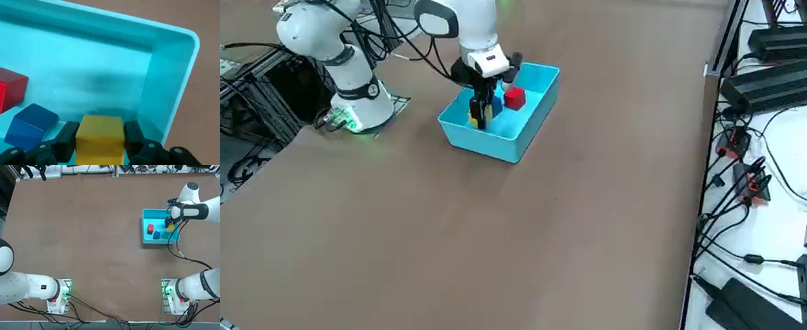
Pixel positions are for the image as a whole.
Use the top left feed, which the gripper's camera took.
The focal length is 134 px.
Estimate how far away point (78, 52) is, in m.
0.214
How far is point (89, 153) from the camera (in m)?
0.121
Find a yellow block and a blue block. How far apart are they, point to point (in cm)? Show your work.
Yellow block: at (99, 137), depth: about 11.8 cm
Blue block: at (33, 121), depth: about 19.7 cm
Offset in the image plane: about 10.7 cm
Depth offset = 19.7 - 11.8 = 7.9 cm
Distance = sqrt(offset in the image plane^2 + depth offset^2) = sqrt(10.7^2 + 7.9^2) = 13.3 cm
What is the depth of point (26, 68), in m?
0.219
